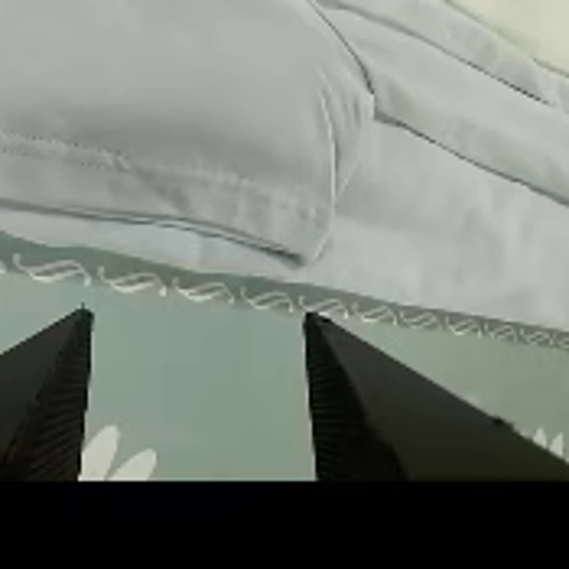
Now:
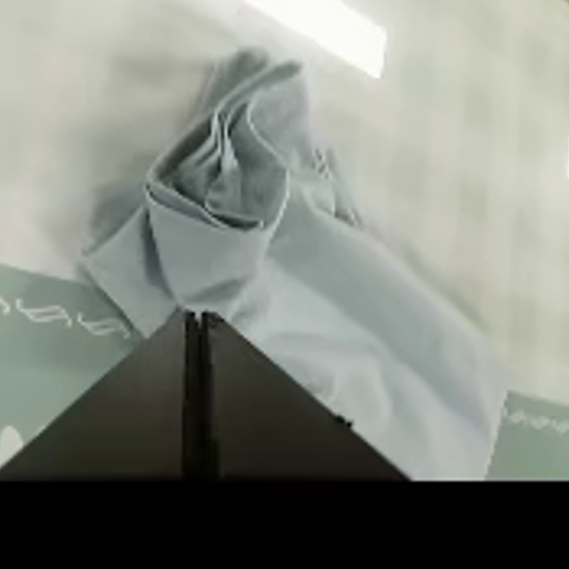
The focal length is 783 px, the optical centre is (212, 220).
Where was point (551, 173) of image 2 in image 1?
out of view
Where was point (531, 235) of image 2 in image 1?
out of view
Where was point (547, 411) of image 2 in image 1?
out of view
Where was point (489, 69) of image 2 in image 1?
out of view
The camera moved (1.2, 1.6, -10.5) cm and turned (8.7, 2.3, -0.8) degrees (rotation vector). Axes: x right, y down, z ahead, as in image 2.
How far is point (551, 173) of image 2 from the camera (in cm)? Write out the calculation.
In image 1: out of view, so can't triangulate
Depth ~ 69.4 cm
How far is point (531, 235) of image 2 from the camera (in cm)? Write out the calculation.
In image 1: out of view, so can't triangulate
Depth ~ 66.4 cm
